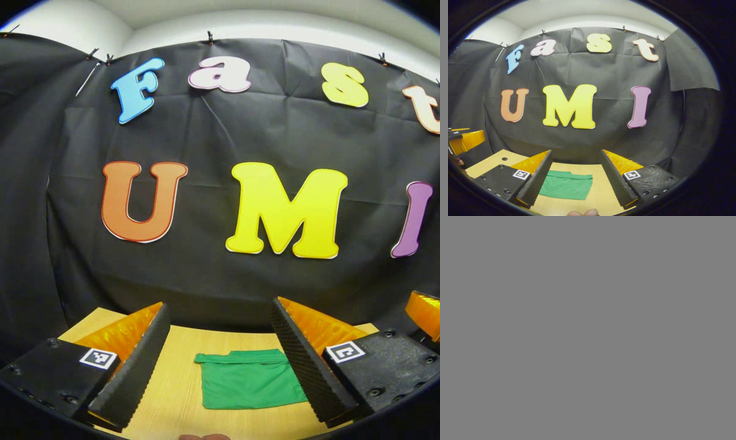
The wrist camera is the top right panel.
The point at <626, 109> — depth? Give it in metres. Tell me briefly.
From where the picture was taken, the point at <626, 109> is about 0.594 metres away.
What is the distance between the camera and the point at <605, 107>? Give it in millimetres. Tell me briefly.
The point at <605, 107> appears at a camera distance of 597 millimetres.
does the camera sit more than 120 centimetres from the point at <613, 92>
no
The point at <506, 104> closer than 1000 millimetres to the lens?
yes
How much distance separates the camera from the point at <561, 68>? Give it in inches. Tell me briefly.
From the viewpoint of this photo, the point at <561, 68> is 23.5 inches away.
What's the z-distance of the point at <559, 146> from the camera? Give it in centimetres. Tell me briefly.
The range from the camera to the point at <559, 146> is 57.8 centimetres.
